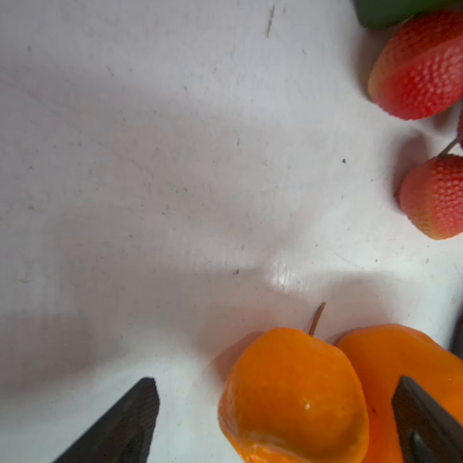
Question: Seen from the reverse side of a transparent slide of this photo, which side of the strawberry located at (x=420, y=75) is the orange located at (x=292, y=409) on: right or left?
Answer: right

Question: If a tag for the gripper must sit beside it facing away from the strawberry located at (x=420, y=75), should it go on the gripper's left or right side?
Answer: left

